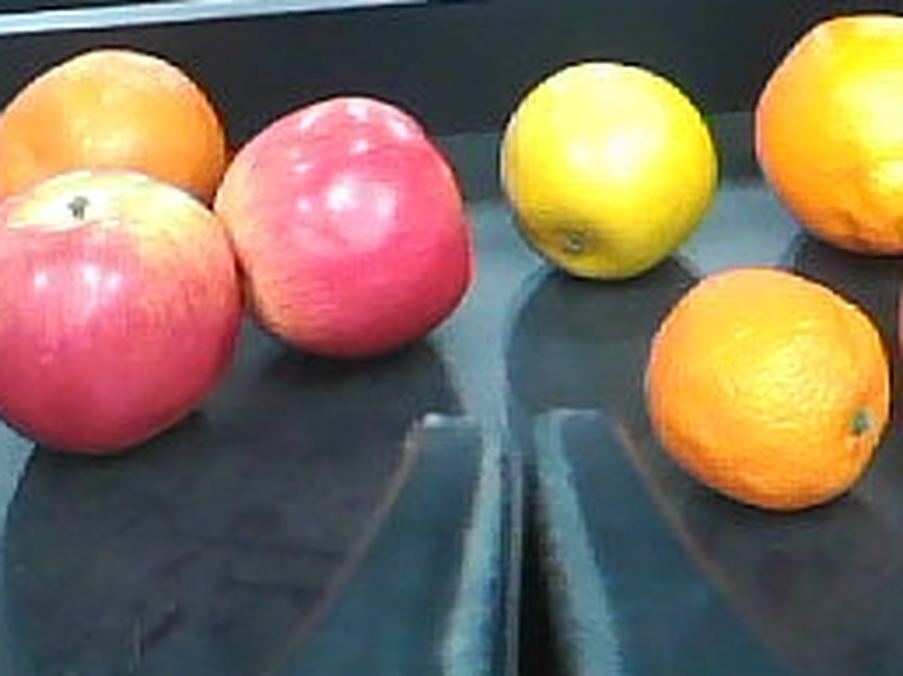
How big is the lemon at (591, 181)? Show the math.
Physical span ≈ 8.4 cm
Opposite edges: (530, 243), (681, 92)
Span in the image = √((681 - 530)² + (243 - 92)²) = 214 px
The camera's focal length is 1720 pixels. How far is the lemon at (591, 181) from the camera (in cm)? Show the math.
Depth = focal length × physical span / span in the image = 1720 × 8.4 / 214 = 67.5 cm
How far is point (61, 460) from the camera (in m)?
0.608
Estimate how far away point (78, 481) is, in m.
0.595
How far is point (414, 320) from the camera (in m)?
0.626
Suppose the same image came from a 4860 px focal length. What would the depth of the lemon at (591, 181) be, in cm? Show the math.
Depth = focal length × physical span / span in the image = 4860 × 8.4 / 214 = 190.8 cm
